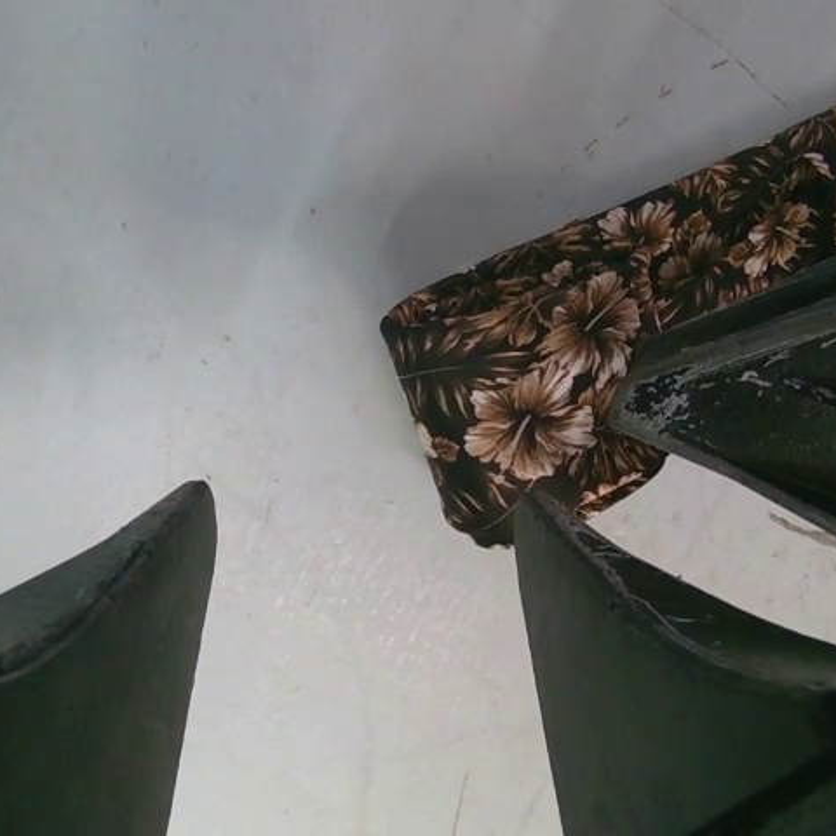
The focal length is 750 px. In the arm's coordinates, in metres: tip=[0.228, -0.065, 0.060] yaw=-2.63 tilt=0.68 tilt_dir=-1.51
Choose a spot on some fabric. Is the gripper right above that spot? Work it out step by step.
Fabric: at (511, 340)
Spot straight below the gripper: (294, 433)
Error right in the image ≈ 0.039 m
Error up in the image ≈ 0.029 m
Image right, in the arm's axes = (cos(yaw), sin(yaw)) = (cos(-2.63), sin(-2.63)) = (-0.872, -0.490)
Image up, in the arm's axes = (-sin(yaw), cos(yaw)) = (0.490, -0.872)
Move = error right × image right + error up × image up = 0.039 × (-0.872, -0.490) + 0.029 × (0.490, -0.872) = (-0.020, -0.044) m
New position = tip + move = (0.228, -0.065) + (-0.020, -0.044) = (0.208, -0.109) m
Length of the move = √((-0.020)² + (-0.044)²) = 0.048 m
Lined up (within 0.02 m)? 0.048 ≥ 0.02, so no
